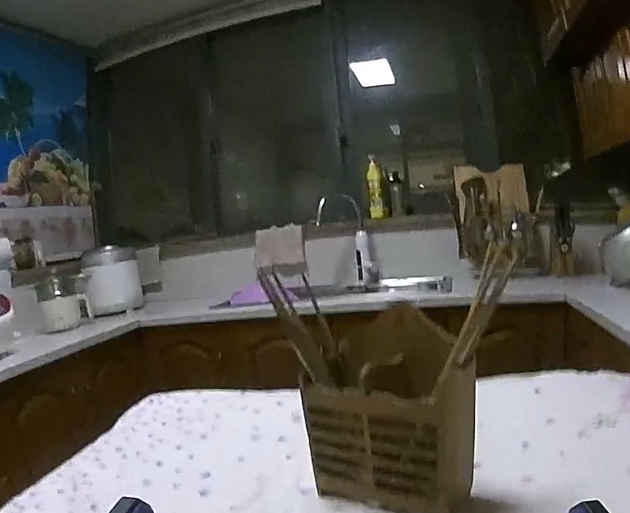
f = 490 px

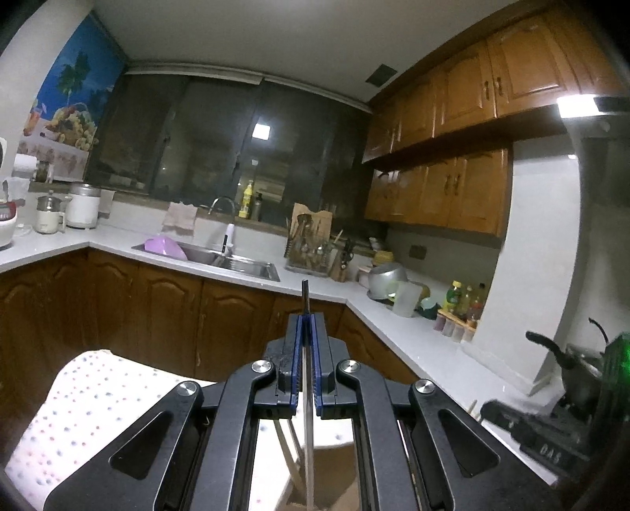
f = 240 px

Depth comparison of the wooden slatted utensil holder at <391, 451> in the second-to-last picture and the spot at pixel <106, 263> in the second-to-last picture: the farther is the spot at pixel <106, 263> in the second-to-last picture.
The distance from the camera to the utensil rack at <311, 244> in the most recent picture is 60.4 inches.
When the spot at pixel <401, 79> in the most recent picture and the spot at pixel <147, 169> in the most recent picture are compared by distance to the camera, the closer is the spot at pixel <401, 79> in the most recent picture.
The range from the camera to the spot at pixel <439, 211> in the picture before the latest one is 81.0 inches.
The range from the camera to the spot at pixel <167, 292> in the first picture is 89.1 inches.
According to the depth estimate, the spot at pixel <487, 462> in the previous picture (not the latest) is 17.9 inches from the camera.
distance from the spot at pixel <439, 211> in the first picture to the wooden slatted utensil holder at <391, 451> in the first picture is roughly 69.9 inches
